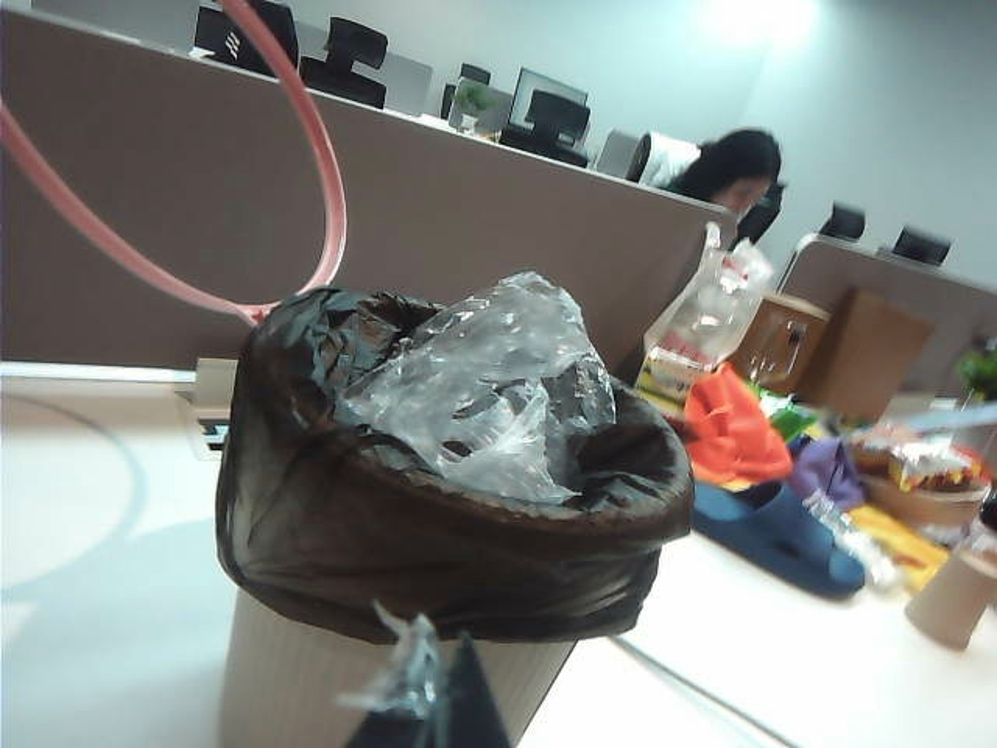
[request] lateral offset of the black garbage bag at pixel (337, 521) from the gripper fingers?
a. 64 mm left b. 64 mm right
[reply] a. 64 mm left
[request] What's the distance to the black garbage bag at pixel (337, 521) from the camera position?
a. 42 mm b. 153 mm c. 80 mm d. 290 mm
[reply] d. 290 mm
